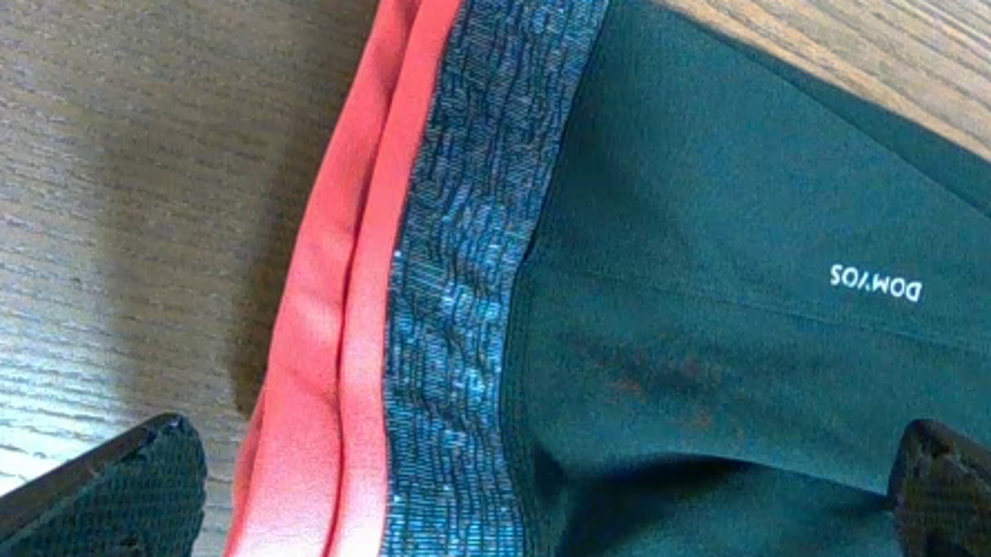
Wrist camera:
- end effector lateral offset to the small white word: 10.7 cm right.
- end effector to the small white word axial: 14.2 cm.
